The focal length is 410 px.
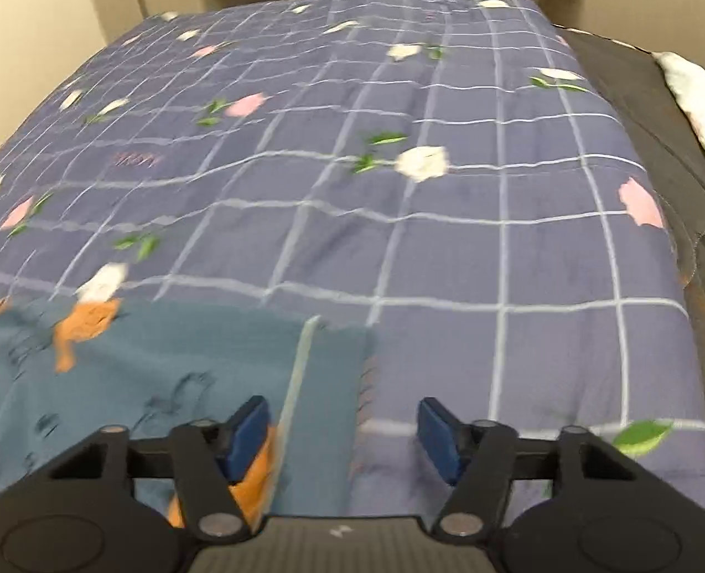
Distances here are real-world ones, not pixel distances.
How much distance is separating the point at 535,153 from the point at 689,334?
7.10 inches

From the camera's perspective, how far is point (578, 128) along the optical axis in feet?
0.96

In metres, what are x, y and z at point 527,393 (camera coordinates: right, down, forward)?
(0.084, 0.051, 0.179)

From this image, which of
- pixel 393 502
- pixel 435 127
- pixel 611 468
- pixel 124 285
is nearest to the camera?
pixel 611 468

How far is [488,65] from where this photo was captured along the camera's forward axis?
0.41 meters

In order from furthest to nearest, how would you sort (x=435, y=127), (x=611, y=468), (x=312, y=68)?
(x=312, y=68)
(x=435, y=127)
(x=611, y=468)

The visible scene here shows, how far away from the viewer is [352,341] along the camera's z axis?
0.21 metres

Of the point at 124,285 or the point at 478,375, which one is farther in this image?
the point at 124,285

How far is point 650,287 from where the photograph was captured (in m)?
0.19

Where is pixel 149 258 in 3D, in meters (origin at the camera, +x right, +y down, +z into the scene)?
(-0.144, -0.021, 0.267)

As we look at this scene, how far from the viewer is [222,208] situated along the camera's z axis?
278 mm

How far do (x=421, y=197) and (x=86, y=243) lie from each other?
279mm

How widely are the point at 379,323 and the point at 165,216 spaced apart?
0.20 meters

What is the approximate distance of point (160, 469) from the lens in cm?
7.5

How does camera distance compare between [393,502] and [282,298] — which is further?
[282,298]

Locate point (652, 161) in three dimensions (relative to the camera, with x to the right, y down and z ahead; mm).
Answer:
(351, -150, 368)

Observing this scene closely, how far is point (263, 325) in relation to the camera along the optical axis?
0.721 feet

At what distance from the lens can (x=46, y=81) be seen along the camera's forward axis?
1.14m

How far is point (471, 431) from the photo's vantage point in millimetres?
96

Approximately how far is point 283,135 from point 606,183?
26.1 centimetres

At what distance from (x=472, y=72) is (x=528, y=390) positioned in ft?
1.20

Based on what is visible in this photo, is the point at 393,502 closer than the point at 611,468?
No

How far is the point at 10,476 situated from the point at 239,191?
262 millimetres
